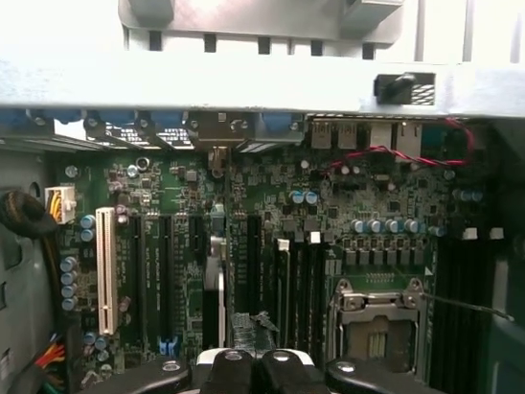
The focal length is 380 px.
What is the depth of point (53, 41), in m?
0.262
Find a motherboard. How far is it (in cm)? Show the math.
Pixel: (307, 239)
Edge pixels: (62, 256), (435, 248)
Span in the image = sqrt((435 - 62)^2 + (256 - 248)^2) = 373 px
Actual span: about 27.1 cm
Distance from the camera = focal length * actual span / span in the image = 380 * 27.1 / 373 = 27.6 cm
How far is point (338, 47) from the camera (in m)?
0.282
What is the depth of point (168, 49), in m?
0.272
